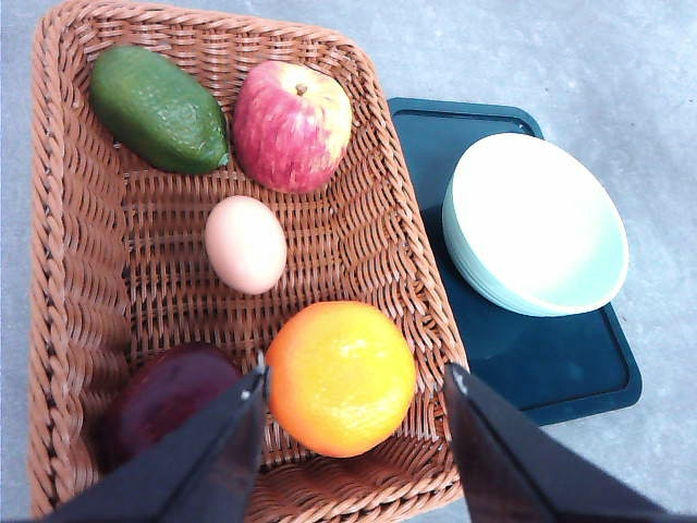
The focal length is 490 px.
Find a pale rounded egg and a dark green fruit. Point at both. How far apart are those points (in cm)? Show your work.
Pale rounded egg: at (245, 239), depth ~ 26.4 cm
Dark green fruit: at (154, 106), depth ~ 26.7 cm
Offset across the image ~ 8.7 cm
Depth offset = 26.7 - 26.4 = 0.3 cm
Straight-line distance = sqrt(offset across the image**2 + depth offset**2) = sqrt(8.7**2 + 0.3**2) = 8.7 cm
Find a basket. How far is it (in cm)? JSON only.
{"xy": [126, 288], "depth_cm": 27.0}
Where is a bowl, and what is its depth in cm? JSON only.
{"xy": [534, 229], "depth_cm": 39.8}
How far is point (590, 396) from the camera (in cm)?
36.0
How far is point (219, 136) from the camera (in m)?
0.29
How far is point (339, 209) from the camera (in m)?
0.34
